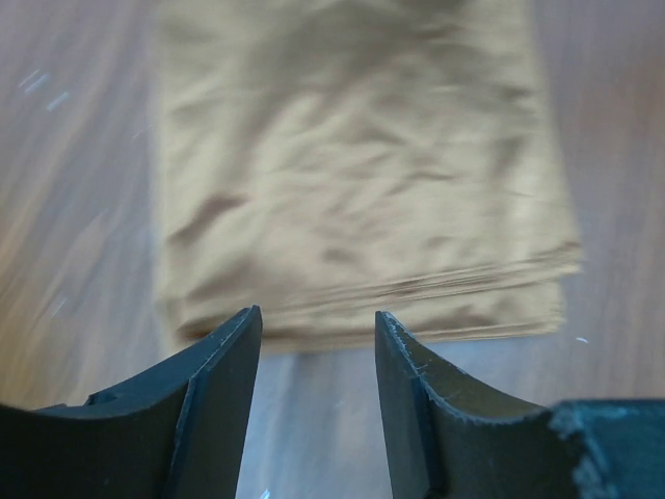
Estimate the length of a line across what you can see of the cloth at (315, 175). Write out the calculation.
True size ~ 25.9 cm
Opposite edges: (158, 175), (562, 175)
Size in the image = 562 - 158 = 404 px
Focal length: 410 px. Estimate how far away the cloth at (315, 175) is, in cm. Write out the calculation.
Depth = focal length * true size / size in the image = 410 * 25.9 / 404 = 26.3 cm
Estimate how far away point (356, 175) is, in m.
0.255
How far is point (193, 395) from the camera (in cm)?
7.8
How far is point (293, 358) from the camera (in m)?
0.241
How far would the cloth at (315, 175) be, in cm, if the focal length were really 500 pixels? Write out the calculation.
Depth = focal length * true size / size in the image = 500 * 25.9 / 404 = 32.1 cm
